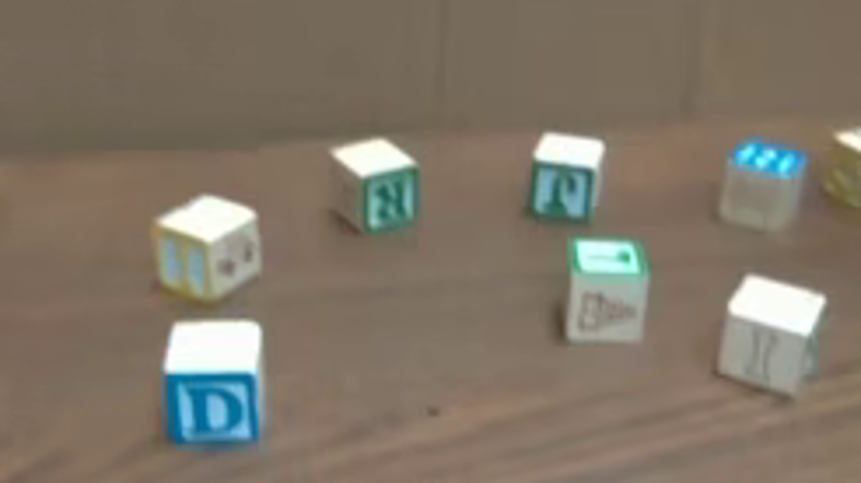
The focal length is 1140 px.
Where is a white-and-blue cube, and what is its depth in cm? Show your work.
Location: (215, 351)
Edges: (215, 323), (215, 442)
Apparent size = 442 − 323 = 119 px
Physical size ≈ 4.0 cm
Depth = focal length × physical size / apparent size = 1140 × 4.0 / 119 = 38.3 cm
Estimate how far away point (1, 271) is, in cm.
47.9
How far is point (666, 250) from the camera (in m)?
0.520
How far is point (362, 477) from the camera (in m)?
0.374
